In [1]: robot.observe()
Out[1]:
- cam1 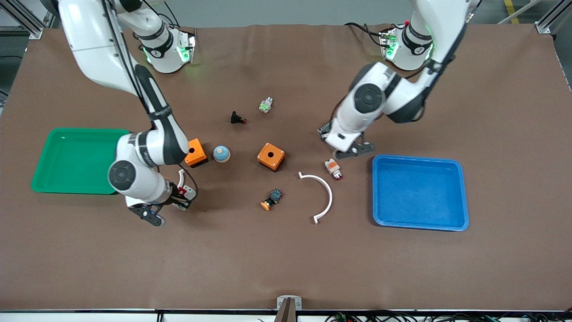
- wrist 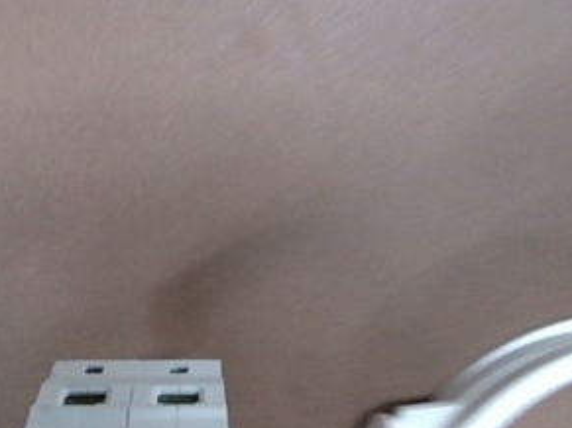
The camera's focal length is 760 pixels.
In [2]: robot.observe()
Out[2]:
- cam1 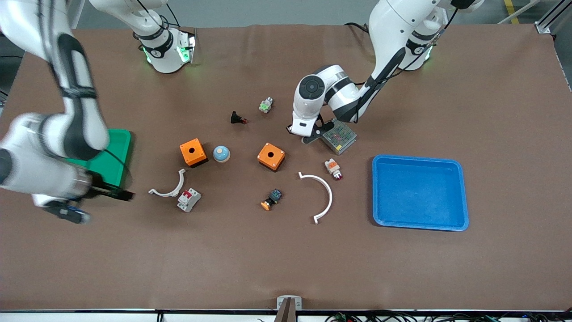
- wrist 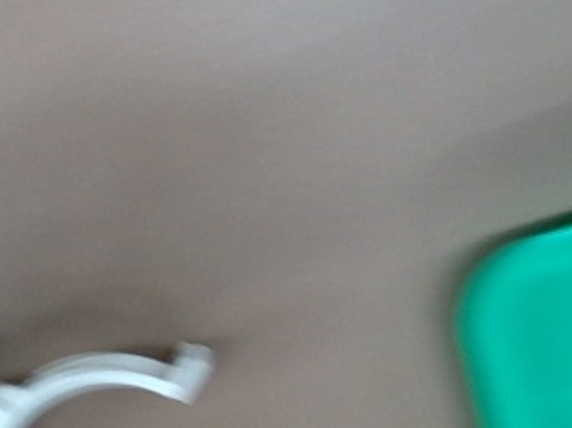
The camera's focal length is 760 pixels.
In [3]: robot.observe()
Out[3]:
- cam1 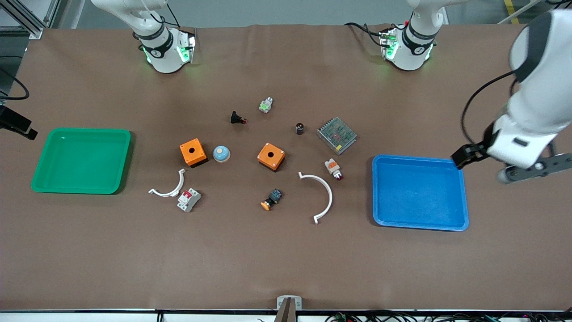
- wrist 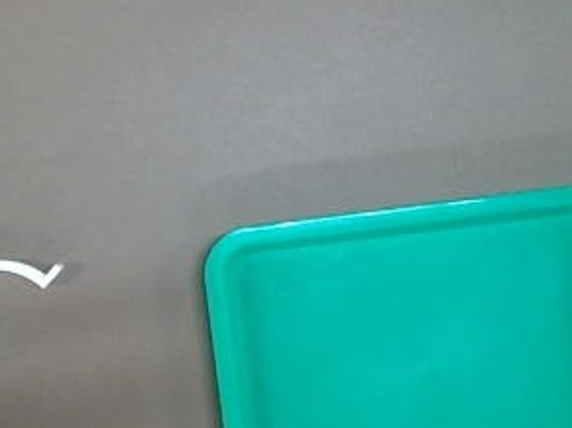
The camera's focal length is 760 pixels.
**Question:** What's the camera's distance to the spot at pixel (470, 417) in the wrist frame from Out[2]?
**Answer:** Roughly 0.366 m.

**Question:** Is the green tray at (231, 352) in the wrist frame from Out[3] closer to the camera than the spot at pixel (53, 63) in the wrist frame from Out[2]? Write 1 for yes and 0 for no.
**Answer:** 0

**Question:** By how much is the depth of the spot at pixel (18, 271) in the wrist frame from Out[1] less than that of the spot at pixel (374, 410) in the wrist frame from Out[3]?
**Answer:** 0.441 m.

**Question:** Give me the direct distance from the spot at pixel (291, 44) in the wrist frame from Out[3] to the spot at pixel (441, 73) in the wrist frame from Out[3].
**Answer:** Roughly 0.121 m.

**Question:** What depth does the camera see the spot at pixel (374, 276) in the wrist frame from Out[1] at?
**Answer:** Roughly 0.201 m.

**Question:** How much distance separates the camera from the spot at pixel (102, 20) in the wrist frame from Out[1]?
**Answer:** Roughly 0.183 m.

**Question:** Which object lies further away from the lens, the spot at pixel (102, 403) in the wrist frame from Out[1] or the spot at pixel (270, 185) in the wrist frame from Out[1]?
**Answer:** The spot at pixel (270, 185) in the wrist frame from Out[1].

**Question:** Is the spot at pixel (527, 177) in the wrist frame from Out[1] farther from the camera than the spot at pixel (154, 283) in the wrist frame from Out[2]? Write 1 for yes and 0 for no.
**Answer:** 0

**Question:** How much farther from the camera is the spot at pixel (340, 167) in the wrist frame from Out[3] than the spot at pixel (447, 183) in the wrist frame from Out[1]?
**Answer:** 0.420 m.

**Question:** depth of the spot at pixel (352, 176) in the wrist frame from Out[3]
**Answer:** Roughly 0.621 m.

